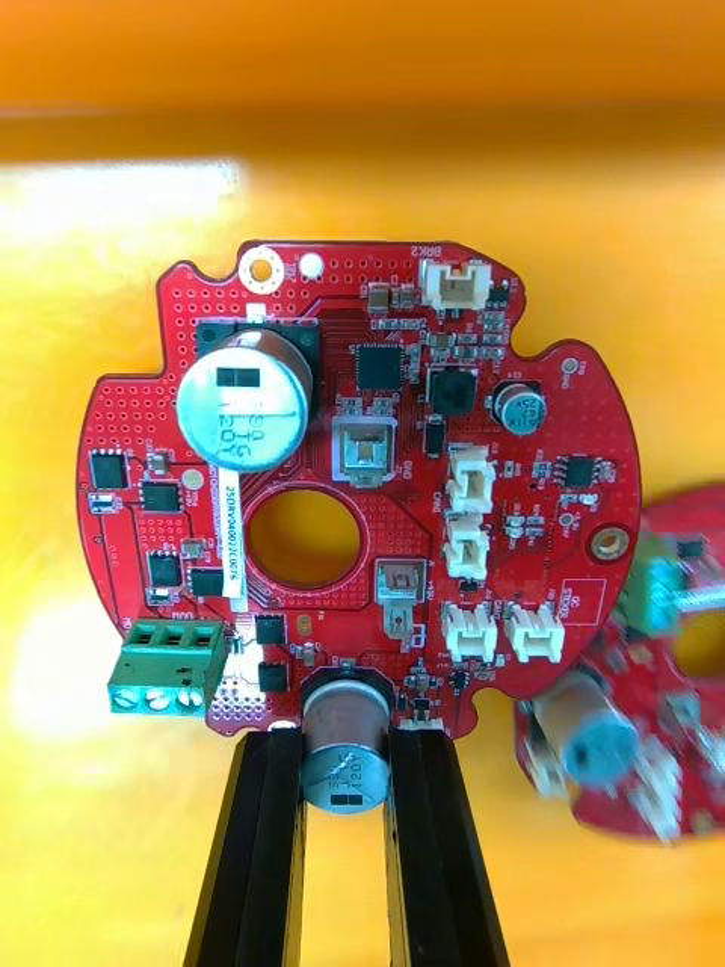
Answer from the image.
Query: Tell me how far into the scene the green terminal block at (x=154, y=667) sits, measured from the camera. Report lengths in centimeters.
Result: Depth: 9.9 centimeters.
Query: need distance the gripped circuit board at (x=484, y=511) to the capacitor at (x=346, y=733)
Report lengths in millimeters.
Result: About 43 millimeters, straight-line.
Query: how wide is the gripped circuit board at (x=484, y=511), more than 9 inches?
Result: No.
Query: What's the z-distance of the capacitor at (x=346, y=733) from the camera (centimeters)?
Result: Depth: 9.9 centimeters.
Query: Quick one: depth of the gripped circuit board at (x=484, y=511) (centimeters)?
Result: Roughly 9.7 centimeters.
